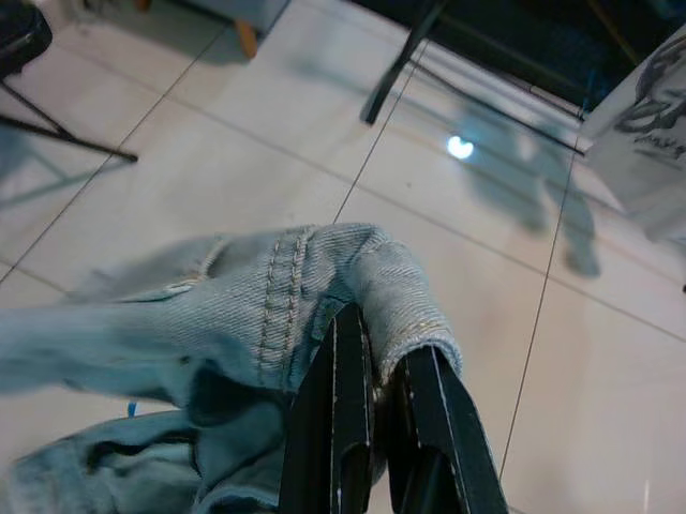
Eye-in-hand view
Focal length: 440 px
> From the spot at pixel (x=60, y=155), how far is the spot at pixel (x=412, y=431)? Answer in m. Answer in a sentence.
In the real scene, the spot at pixel (x=60, y=155) and the spot at pixel (x=412, y=431) are separated by 1.142 m, point to point.
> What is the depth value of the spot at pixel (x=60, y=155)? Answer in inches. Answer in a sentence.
The estimated depth of the spot at pixel (x=60, y=155) from the camera is 38.4 in.
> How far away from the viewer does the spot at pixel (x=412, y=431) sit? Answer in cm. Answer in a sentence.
Looking through the camera, the spot at pixel (x=412, y=431) is about 6.9 cm away.
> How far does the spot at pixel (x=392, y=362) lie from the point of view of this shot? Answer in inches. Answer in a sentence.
From the lens, the spot at pixel (x=392, y=362) is about 3.1 in away.
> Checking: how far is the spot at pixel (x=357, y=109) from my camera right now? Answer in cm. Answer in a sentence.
From the lens, the spot at pixel (x=357, y=109) is about 115.8 cm away.
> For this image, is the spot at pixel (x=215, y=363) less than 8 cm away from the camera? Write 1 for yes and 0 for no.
0
